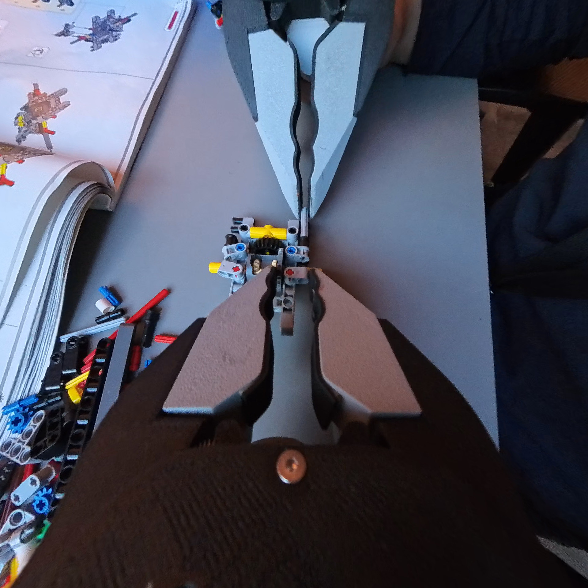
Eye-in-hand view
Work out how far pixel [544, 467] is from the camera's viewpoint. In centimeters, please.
16.1 cm
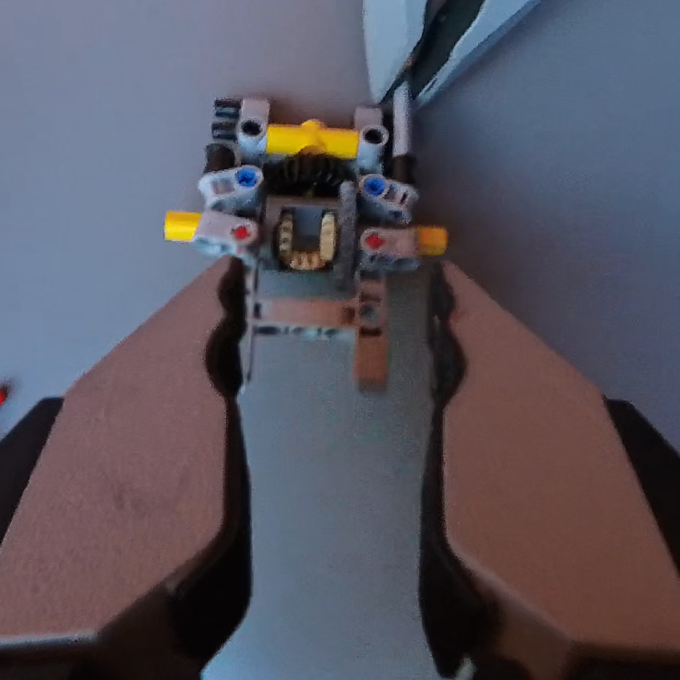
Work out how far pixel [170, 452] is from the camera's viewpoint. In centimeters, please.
8.4 cm
